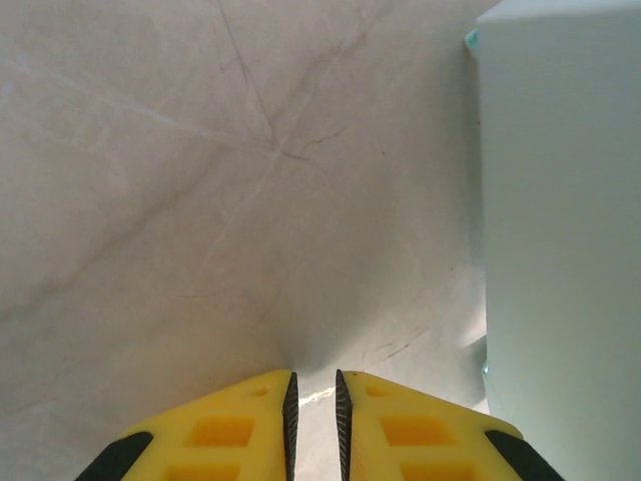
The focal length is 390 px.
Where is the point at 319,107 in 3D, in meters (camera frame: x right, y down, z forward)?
(0.001, -0.026, 0.075)

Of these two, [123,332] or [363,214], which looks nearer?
[123,332]

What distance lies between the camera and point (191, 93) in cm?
6.2

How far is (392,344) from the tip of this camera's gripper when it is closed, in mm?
28

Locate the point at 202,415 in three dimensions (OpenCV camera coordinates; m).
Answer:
(-0.019, 0.030, 0.068)

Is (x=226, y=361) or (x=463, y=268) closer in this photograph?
(x=226, y=361)

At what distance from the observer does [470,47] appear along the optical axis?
0.089m

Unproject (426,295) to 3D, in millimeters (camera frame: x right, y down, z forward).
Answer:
(32, 15, 112)

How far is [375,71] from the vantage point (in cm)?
7.9

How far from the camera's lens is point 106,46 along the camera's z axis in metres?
0.055

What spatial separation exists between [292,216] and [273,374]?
0.112 ft

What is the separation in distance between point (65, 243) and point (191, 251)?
0.020m

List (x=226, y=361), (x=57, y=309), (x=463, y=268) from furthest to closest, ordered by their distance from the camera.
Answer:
(x=463, y=268), (x=226, y=361), (x=57, y=309)

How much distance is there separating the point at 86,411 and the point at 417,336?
0.279ft

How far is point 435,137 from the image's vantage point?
3.68 inches

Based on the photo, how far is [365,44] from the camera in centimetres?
7.6

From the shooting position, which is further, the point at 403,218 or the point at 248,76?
the point at 403,218

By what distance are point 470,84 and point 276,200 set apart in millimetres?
56

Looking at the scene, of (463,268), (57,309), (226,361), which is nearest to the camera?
(57,309)

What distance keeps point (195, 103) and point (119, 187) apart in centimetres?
1.8

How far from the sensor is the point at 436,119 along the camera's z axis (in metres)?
0.092

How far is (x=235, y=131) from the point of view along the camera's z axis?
2.68 inches

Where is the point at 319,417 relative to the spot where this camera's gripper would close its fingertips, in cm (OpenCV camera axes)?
(0.1, 1.2, 1.2)

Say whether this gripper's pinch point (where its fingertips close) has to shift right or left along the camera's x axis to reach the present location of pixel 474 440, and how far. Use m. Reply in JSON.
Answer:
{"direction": "right", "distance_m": 0.023}

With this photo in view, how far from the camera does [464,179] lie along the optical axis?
0.104 metres

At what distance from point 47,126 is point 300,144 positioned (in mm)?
41

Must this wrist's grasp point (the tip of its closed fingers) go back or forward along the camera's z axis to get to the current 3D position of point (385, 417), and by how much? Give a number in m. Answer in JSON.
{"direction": "back", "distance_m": 0.025}
